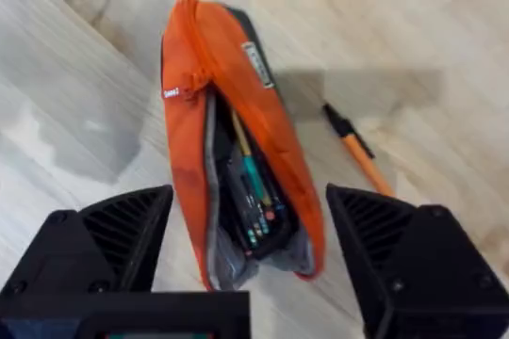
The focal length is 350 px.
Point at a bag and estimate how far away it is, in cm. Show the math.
Pixel: (247, 197)
Endpoints: (171, 161), (291, 125)
Apparent size = √((291 - 171)² + (161 - 125)²) = 125 px
Physical size ≈ 9.5 cm
Distance from the camera = focal length × physical size / apparent size = 350 × 9.5 / 125 = 26.6 cm
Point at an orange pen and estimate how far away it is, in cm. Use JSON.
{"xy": [352, 140], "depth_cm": 30.1}
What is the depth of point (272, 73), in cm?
30.2
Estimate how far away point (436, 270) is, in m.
0.11
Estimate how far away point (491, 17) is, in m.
0.28
